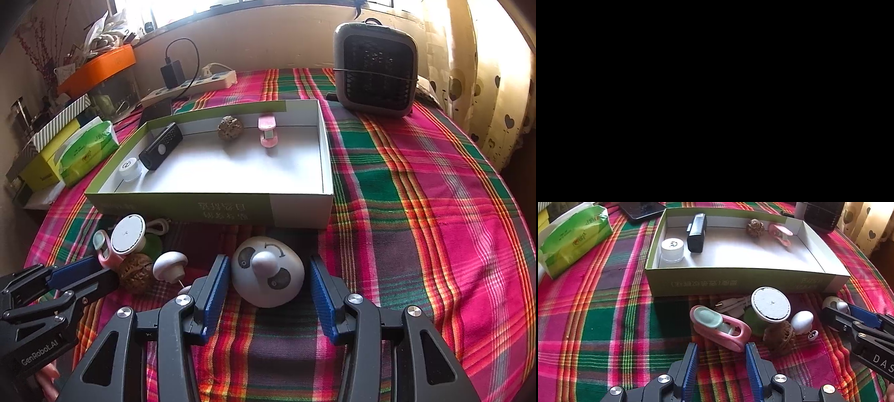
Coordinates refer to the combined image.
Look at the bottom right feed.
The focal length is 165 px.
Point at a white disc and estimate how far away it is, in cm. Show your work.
Location: (771, 307)
Opposite edges: (755, 289), (785, 320)
Span in the image = √((785 − 755)² + (320 − 289)²) = 43 px
Actual span ≈ 3.4 cm
Distance = focal length × actual span ÷ span in the image = 165 × 3.4 ÷ 43 = 13.0 cm
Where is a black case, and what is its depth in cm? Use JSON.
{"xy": [697, 232], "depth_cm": 18.0}
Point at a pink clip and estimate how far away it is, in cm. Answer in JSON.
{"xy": [721, 328], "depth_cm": 12.3}
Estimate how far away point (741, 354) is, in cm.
13.1
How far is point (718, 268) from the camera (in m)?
0.133
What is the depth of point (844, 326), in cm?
12.2
